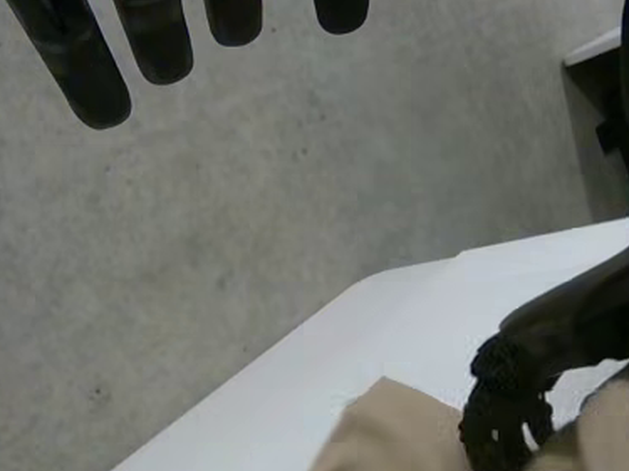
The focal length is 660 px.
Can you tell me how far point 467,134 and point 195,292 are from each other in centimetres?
70.8

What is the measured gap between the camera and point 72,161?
2.390 feet

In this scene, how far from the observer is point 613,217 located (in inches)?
68.30

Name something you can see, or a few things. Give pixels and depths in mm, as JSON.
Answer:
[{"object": "grey concrete wall", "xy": [72, 322], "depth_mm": 695}]

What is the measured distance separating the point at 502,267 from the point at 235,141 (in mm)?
386

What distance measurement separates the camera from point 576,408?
400 millimetres

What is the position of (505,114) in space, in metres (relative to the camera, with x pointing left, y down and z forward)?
(-0.413, -0.261, 1.408)

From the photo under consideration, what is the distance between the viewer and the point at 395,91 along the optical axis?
45.21 inches

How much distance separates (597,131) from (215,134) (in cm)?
127.2

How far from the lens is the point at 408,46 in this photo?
1.200 m

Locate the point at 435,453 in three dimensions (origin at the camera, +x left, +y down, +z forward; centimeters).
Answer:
(-7.1, 12.8, 37.8)

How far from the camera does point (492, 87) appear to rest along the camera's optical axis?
1.387 meters

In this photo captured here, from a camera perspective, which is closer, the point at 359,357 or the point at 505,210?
the point at 359,357

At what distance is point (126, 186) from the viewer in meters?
0.766

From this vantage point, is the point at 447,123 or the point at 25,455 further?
the point at 447,123

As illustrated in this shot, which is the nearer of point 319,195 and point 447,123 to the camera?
point 319,195

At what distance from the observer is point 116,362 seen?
0.718 m

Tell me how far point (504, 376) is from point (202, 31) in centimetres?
69.0
